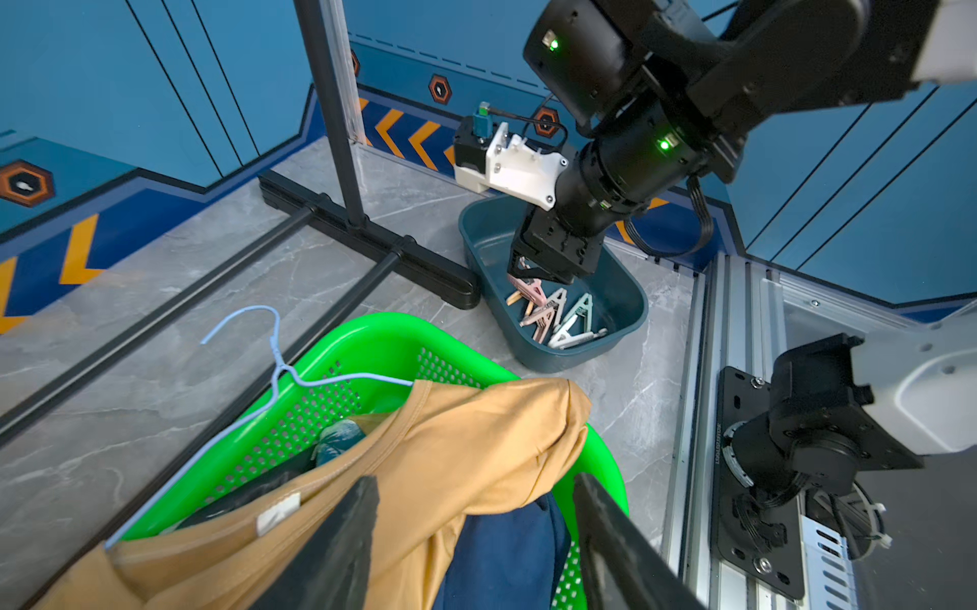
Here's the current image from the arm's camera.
The separation between the fingertips and the dark navy t-shirt at (502, 550) measures 6.3 inches.
Distance from the fingertips to the soft mustard-yellow t-shirt at (477, 433): 5.7 inches.
